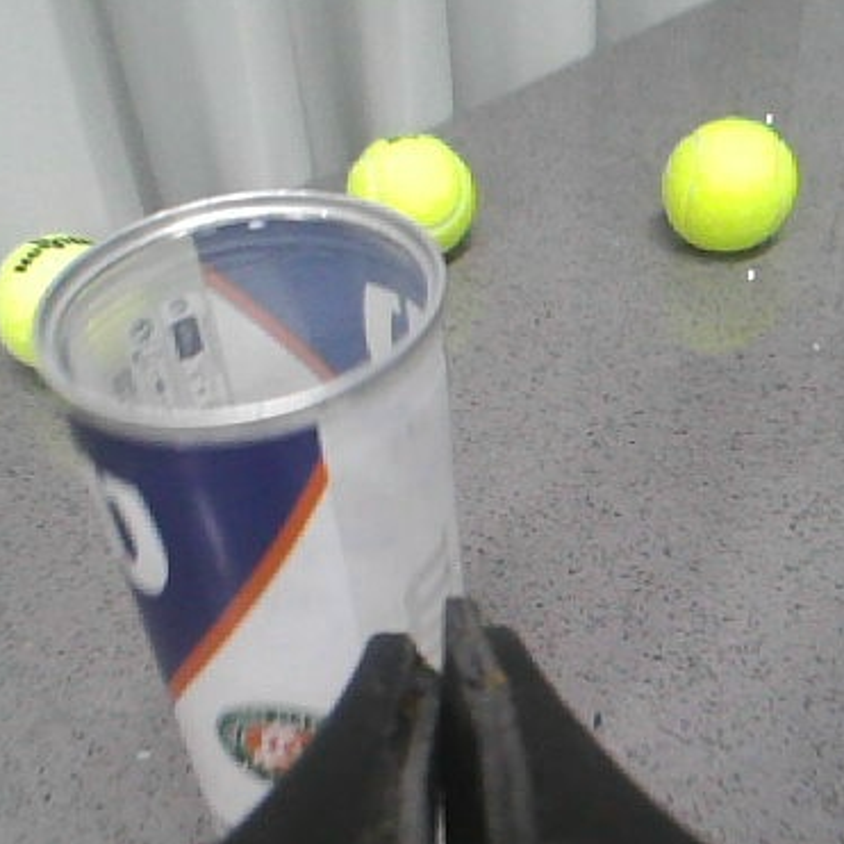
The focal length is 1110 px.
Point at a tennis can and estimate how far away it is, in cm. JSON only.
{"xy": [244, 346], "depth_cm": 24.5}
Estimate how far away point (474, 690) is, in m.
0.10
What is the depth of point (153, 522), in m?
0.19
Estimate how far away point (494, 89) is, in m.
0.80
